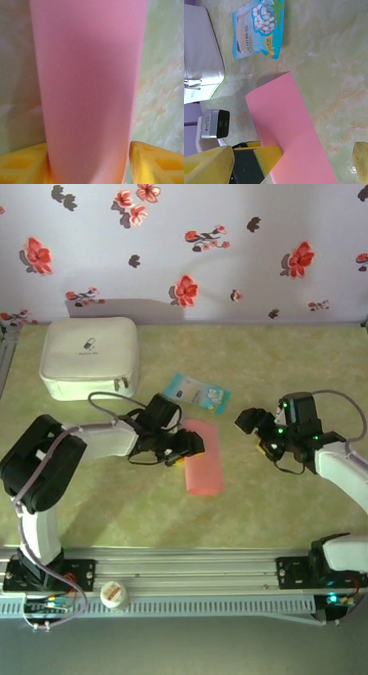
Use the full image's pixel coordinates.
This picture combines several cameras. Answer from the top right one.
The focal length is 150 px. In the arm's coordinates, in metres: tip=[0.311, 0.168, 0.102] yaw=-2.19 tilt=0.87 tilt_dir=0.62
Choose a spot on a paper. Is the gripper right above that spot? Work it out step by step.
Paper: at (281, 111)
Going straight down, the gripper lands at: (357, 116)
Offset right in the image: about -0.103 m
Offset up in the image: about -0.013 m (measured in the arm's xy plane; from this camera angle, the point appears above the landing spot)
Image right, in the arm's axes = (cos(yaw), sin(yaw)) = (cos(-2.19), sin(-2.19)) = (-0.580, -0.814)
Image up, in the arm's axes = (-sin(yaw), cos(yaw)) = (0.814, -0.580)
Move = offset right * image right + offset up * image up = -0.103 * (-0.580, -0.814) + (-0.013) * (0.814, -0.580) = (0.049, 0.091) m
Goal = tip + move = (0.311, 0.168) + (0.049, 0.091) = (0.360, 0.259) m
Length of the move = sqrt(0.049^2 + 0.091^2) = 0.103 m
Lined up (within 0.02 m)? 0.103 >= 0.02, so no
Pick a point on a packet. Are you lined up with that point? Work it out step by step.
Packet: at (259, 28)
Going straight down, the gripper lands at: (357, 116)
Offset right in the image: about -0.135 m
Offset up in the image: about 0.104 m
Image right, in the arm's axes = (cos(yaw), sin(yaw)) = (cos(-2.19), sin(-2.19)) = (-0.580, -0.814)
Image up, in the arm's axes = (-sin(yaw), cos(yaw)) = (0.814, -0.580)
Move = offset right * image right + offset up * image up = -0.135 * (-0.580, -0.814) + 0.104 * (0.814, -0.580) = (0.163, 0.050) m
Goal = tip + move = (0.311, 0.168) + (0.163, 0.050) = (0.474, 0.218) m
Length of the move = sqrt(0.163^2 + 0.050^2) = 0.170 m
Lined up (within 0.02 m)? 0.170 >= 0.02, so no
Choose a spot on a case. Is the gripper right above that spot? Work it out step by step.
Case: at (189, 57)
Going straight down, the gripper lands at: (357, 116)
Offset right in the image: about -0.349 m
Offset up in the image: about 0.076 m
Image right, in the arm's axes = (cos(yaw), sin(yaw)) = (cos(-2.19), sin(-2.19)) = (-0.580, -0.814)
Image up, in the arm's axes = (-sin(yaw), cos(yaw)) = (0.814, -0.580)
Move = offset right * image right + offset up * image up = -0.349 * (-0.580, -0.814) + 0.076 * (0.814, -0.580) = (0.264, 0.240) m
Goal = tip + move = (0.311, 0.168) + (0.264, 0.240) = (0.575, 0.408) m
Length of the move = sqrt(0.264^2 + 0.240^2) = 0.357 m
Lined up (within 0.02 m)? 0.357 >= 0.02, so no
